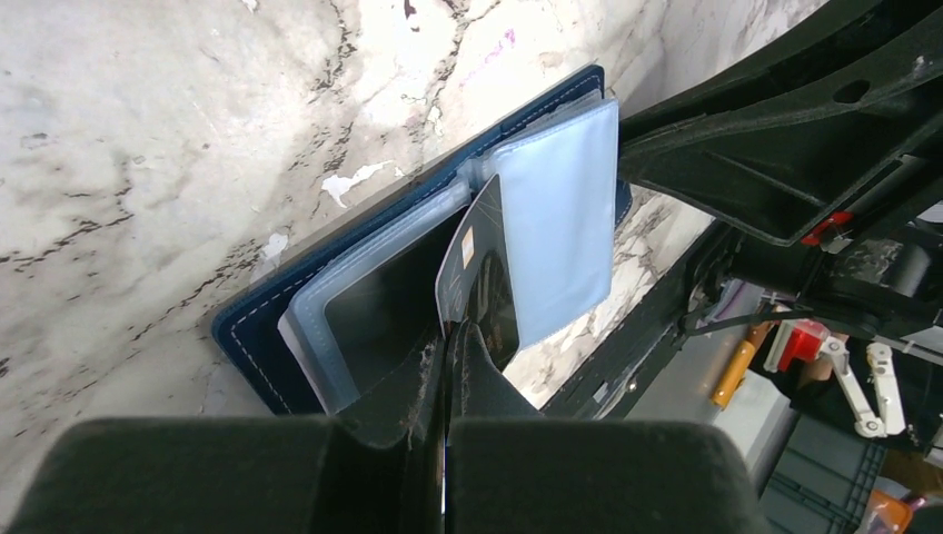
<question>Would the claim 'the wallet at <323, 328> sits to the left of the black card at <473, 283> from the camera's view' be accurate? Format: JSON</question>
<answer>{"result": "yes"}</answer>
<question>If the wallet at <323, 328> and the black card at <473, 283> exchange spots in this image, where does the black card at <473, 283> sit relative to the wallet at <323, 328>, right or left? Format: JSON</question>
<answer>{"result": "left"}</answer>
